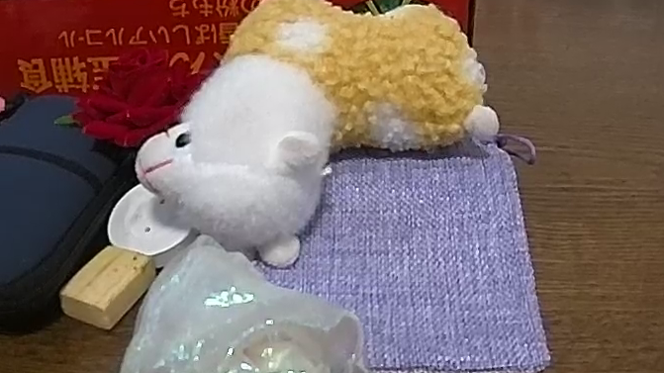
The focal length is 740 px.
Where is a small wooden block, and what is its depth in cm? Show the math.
Position in the image: (116, 275)
Opposite edges: (77, 319), (137, 253)
Apparent span = sqrt((137 - 77)**2 + (319 - 253)**2) = 89 px
Physical span ~ 3.3 cm
Distance from the camera = focal length * physical span / apparent span = 740 * 3.3 / 89 = 27.4 cm
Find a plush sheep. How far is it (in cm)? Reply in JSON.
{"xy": [314, 79], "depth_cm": 26.1}
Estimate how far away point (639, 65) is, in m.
0.408
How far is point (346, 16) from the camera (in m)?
0.274
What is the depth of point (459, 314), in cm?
23.3
